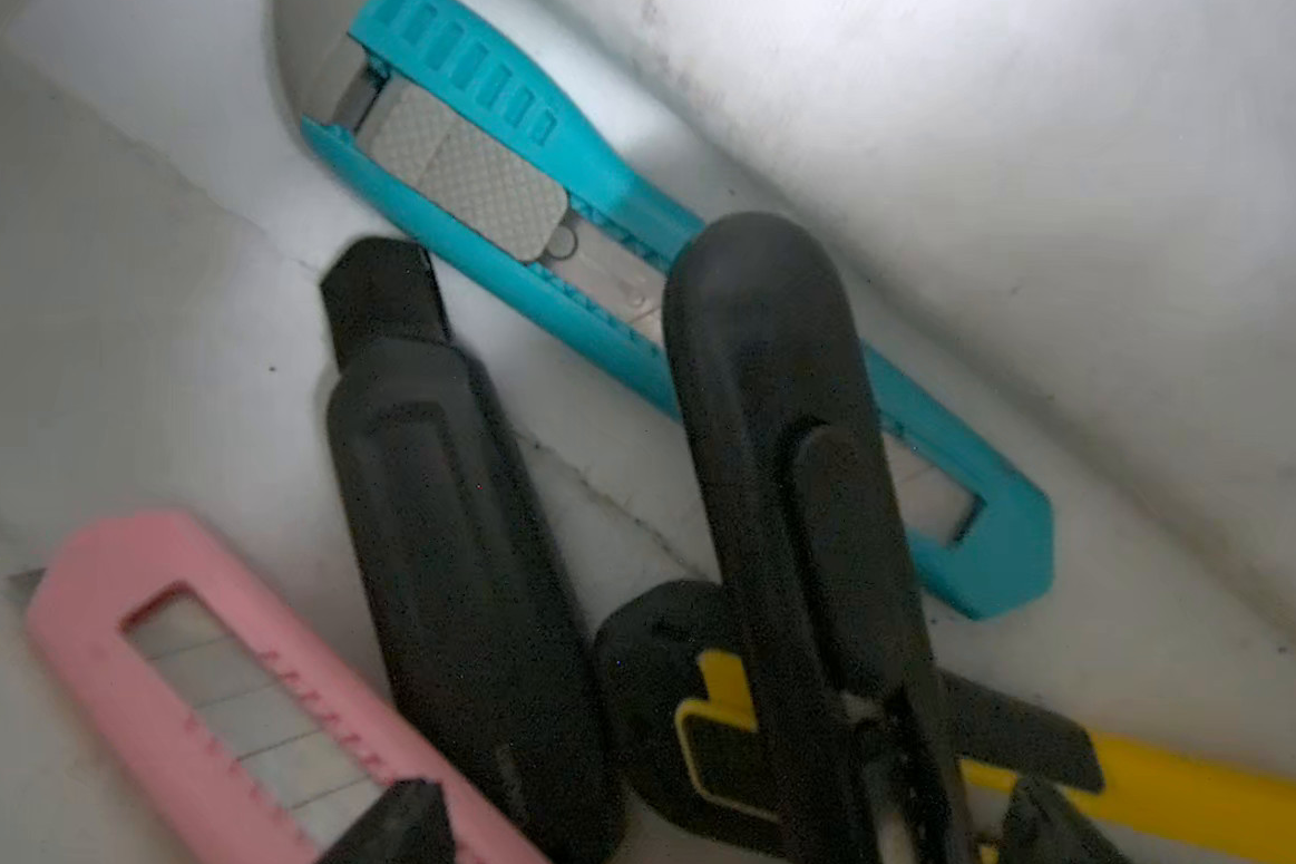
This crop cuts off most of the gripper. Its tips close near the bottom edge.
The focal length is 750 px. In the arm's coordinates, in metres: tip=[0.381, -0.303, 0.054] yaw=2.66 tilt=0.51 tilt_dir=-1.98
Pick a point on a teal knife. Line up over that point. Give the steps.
Teal knife: pixel (483, 116)
Where the gripper would land: (734, 742)
Gap right in the image ≈ -0.043 m
Gap up in the image ≈ 0.098 m
Image right, in the arm's axes = (cos(yaw), sin(yaw)) = (cos(2.66), sin(2.66)) = (-0.886, 0.463)
Image up, in the arm's axes = (-sin(yaw), cos(yaw)) = (-0.463, -0.886)
Move = gap right × image right + gap up × image up = -0.043 × (-0.886, 0.463) + 0.098 × (-0.463, -0.886) = (-0.007, -0.107) m
Goal = tip + move = (0.381, -0.303) + (-0.007, -0.107) = (0.374, -0.410) m
Length of the move = √((-0.007)² + (-0.107)²) = 0.107 m
Lined up before the move (within 0.02 m)? 0.107 ≥ 0.02, so no
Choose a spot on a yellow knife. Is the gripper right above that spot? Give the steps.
Yellow knife: pixel (1235, 809)
Where the gripper would land: (734, 742)
Gap right in the image ≈ 0.082 m
Gap up in the image ≈ -0.012 m
Image right, in the arm's axes = (cos(yaw), sin(yaw)) = (cos(2.66), sin(2.66)) = (-0.886, 0.463)
Image up, in the arm's axes = (-sin(yaw), cos(yaw)) = (-0.463, -0.886)
Move = gap right × image right + gap up × image up = 0.082 × (-0.886, 0.463) + (-0.012) × (-0.463, -0.886) = (-0.067, 0.049) m
Goal = tip + move = (0.381, -0.303) + (-0.067, 0.049) = (0.314, -0.254) m
Length of the move = √((-0.067)² + 0.049²) = 0.083 m
Lined up (within 0.02 m)? 0.083 ≥ 0.02, so no
